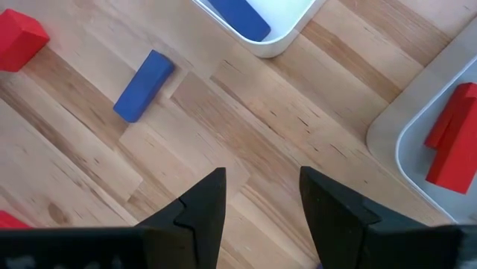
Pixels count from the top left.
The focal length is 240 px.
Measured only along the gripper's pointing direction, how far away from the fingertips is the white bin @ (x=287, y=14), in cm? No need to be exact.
16 centimeters
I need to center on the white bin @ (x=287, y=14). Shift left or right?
Right
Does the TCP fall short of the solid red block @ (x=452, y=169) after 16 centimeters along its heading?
Nope
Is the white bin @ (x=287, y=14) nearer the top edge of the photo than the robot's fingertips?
Yep
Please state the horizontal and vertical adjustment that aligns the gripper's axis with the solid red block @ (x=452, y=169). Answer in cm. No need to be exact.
Right: 16 centimeters, down: 4 centimeters
